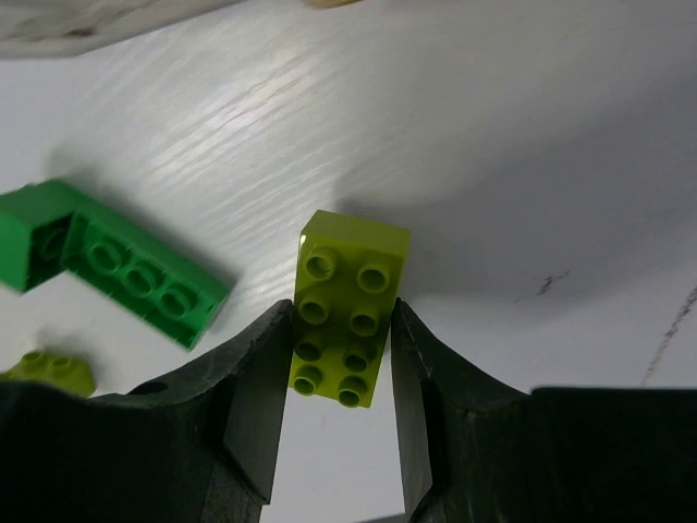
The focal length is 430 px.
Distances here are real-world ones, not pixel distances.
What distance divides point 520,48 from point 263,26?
2.99 inches

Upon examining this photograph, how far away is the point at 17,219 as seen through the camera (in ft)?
0.472

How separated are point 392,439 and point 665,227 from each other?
13.6cm

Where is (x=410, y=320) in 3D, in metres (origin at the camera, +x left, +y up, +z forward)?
(-0.015, -0.018, 0.122)

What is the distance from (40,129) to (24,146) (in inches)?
0.47

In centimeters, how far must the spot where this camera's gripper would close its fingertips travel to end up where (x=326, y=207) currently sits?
3.7

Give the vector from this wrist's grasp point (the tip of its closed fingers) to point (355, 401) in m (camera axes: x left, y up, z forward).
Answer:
(-0.005, -0.031, 0.001)

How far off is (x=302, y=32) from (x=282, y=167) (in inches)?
1.67

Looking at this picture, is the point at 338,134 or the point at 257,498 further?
the point at 338,134

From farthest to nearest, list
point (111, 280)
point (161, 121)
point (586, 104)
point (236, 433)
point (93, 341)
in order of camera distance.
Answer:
point (93, 341) > point (111, 280) > point (161, 121) > point (586, 104) > point (236, 433)

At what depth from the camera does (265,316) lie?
0.417 feet

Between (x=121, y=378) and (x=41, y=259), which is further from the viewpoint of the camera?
(x=121, y=378)

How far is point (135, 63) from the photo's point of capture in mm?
142

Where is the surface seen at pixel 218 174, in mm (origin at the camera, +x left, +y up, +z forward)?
(50, 30, 154)

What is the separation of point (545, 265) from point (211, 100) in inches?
4.92

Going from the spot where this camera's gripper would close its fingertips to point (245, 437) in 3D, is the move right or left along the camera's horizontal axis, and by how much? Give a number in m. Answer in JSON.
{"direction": "left", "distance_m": 0.017}

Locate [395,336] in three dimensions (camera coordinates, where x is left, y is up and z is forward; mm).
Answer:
(-11, -22, 121)

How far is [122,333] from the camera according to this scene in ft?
0.649

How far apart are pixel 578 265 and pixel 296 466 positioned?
163 mm

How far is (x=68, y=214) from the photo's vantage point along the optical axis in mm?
156

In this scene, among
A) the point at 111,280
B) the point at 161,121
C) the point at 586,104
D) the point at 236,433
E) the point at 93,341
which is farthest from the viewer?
the point at 93,341

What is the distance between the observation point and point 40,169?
0.168m

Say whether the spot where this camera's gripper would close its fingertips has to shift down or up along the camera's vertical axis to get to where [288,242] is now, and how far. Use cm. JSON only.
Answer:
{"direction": "up", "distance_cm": 2.5}

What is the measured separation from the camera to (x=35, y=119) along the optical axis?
15.9 centimetres

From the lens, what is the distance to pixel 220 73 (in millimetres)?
138

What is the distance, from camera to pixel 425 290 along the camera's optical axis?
0.157 meters
